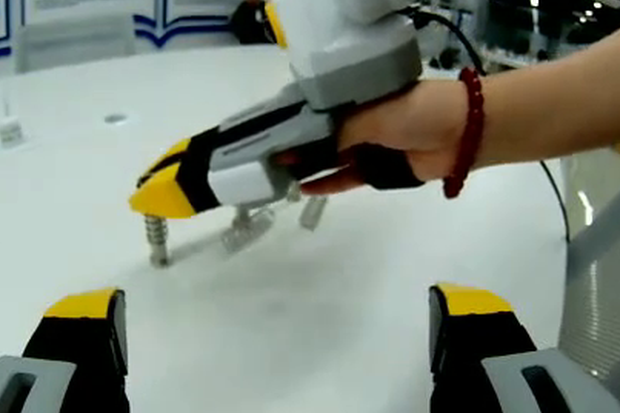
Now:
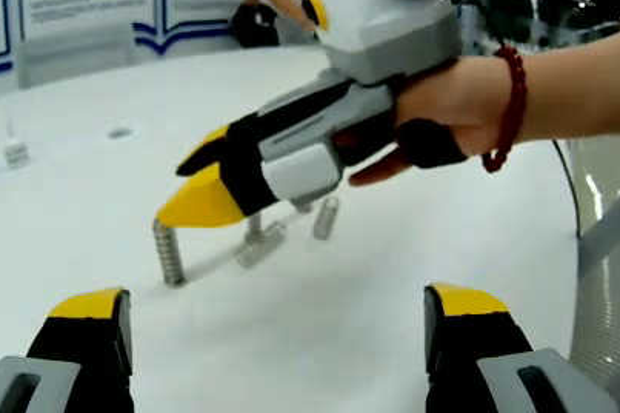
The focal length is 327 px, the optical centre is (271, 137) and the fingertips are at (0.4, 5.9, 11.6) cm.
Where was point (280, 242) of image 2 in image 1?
[268, 229]
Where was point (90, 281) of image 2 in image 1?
[78, 261]
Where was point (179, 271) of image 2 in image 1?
[164, 253]
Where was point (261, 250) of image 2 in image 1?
[248, 235]
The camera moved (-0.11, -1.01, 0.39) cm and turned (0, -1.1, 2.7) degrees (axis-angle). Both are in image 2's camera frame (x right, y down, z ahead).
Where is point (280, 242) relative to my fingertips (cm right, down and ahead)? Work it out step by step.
In image 1: (268, 229)
Lens distortion: too large to triangulate
Depth by eye ≈ 27.0 cm
Right of the camera ≈ 0.8 cm
Down from the camera ≈ 9.0 cm
Offset = (right, down, depth) − fingertips = (0.8, 9.0, 27.0) − (0.4, 5.9, 11.6) = (0.4, 3.1, 15.4) cm
If I closed now, would that point be between the fingertips? no
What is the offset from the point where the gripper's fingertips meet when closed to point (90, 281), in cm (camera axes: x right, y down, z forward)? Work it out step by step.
In image 1: (78, 261)
Lens distortion: too large to triangulate
Depth by eye ≈ 20.9 cm
Right of the camera ≈ -14.3 cm
Down from the camera ≈ 11.3 cm
Offset = (right, down, depth) − fingertips = (-14.3, 11.3, 20.9) − (0.4, 5.9, 11.6) = (-14.7, 5.4, 9.3) cm
If I closed now, would that point be between the fingertips? no
